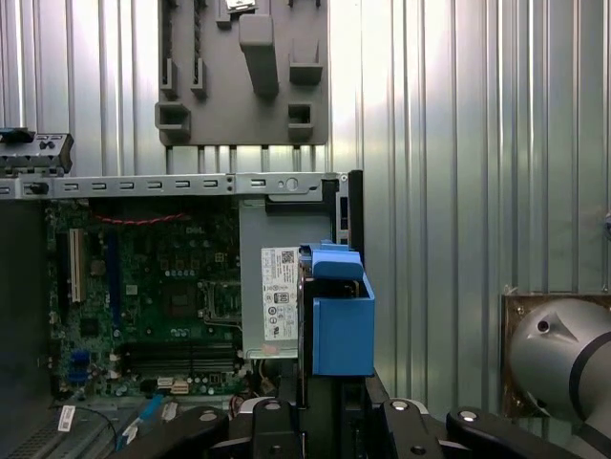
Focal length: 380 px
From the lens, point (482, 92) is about 0.473 meters away.
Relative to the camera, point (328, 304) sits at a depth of 0.120 meters.
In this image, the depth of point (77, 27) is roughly 0.455 meters.
